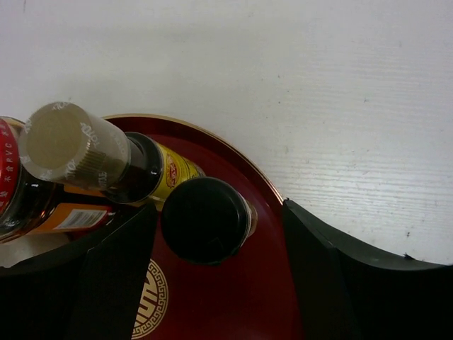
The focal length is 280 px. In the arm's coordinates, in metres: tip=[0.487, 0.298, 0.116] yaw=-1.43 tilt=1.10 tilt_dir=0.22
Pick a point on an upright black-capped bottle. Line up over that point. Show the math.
Upright black-capped bottle: pixel (205, 221)
Where the gripper would land: (218, 208)
Gap right in the picture ≈ -0.001 m
Gap up in the picture ≈ -0.008 m
Picture right, in the arm's axes = (cos(yaw), sin(yaw)) = (cos(-1.43), sin(-1.43)) = (0.140, -0.990)
Picture up, in the arm's axes = (-sin(yaw), cos(yaw)) = (0.990, 0.140)
Move = gap right × picture right + gap up × picture up = -0.001 × (0.140, -0.990) + (-0.008) × (0.990, 0.140) = (-0.008, 0.000) m
New position = tip + move = (0.487, 0.298) + (-0.008, 0.000) = (0.479, 0.298) m
Distance to move = √((-0.008)² + 0.000²) = 0.008 m
Lined up before the move (within 0.02 m)? 0.008 < 0.02, so yes
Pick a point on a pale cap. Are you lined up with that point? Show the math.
Pale cap: pixel (71, 145)
Where the gripper would land: (218, 208)
Gap right in the picture ≈ -0.034 m
Gap up in the picture ≈ 0.015 m
Picture right, in the arm's axes = (cos(yaw), sin(yaw)) = (cos(-1.43), sin(-1.43)) = (0.140, -0.990)
Picture up, in the arm's axes = (-sin(yaw), cos(yaw)) = (0.990, 0.140)
Move = gap right × picture right + gap up × picture up = -0.034 × (0.140, -0.990) + 0.015 × (0.990, 0.140) = (0.010, 0.036) m
New position = tip + move = (0.487, 0.298) + (0.010, 0.036) = (0.497, 0.334) m
Distance to move = √(0.010² + 0.036²) = 0.037 m
Lined up (within 0.02 m)? 0.037 ≥ 0.02, so no
